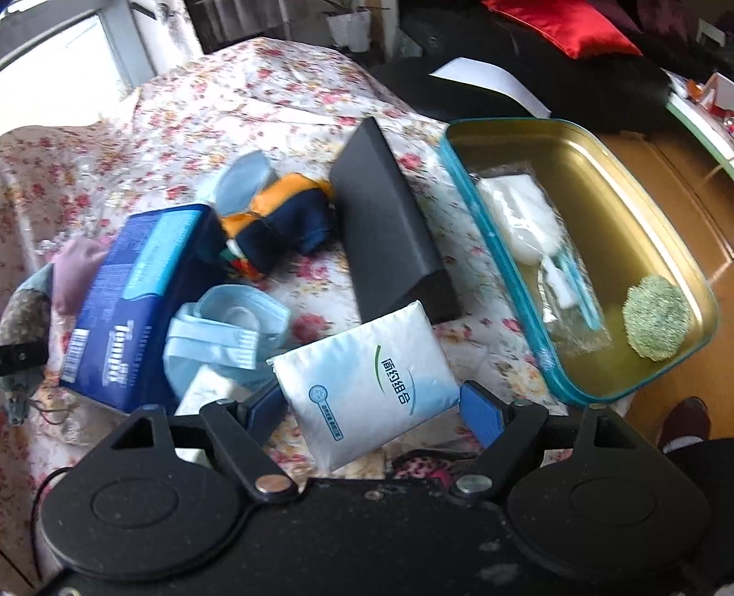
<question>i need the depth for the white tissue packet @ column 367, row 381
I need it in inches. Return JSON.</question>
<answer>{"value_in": 5.1}</answer>
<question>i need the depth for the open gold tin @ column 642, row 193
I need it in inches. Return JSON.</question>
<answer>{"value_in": 10.0}</answer>
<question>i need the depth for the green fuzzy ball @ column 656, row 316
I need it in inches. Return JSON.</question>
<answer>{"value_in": 6.9}</answer>
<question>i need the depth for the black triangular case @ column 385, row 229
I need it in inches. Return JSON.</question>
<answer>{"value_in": 7.7}</answer>
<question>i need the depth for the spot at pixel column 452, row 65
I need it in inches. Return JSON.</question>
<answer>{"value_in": 24.6}</answer>
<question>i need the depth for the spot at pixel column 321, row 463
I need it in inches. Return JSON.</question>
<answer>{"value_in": 4.7}</answer>
